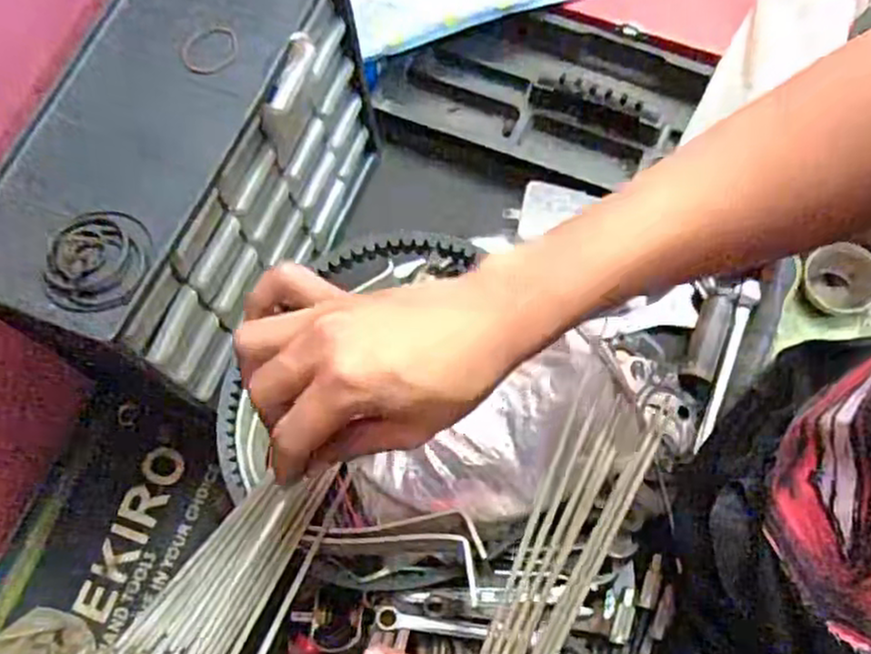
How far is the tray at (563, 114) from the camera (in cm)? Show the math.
Edge pixels: (399, 57), (676, 144)
Real size ~ 26.9 cm
Apparent size = sqrt((676 - 399)**2 + (144 - 57)**2) = 290 px
Focal length ~ 730 px
Distance = focal length * real size / apparent size = 730 * 26.9 / 290 = 67.7 cm
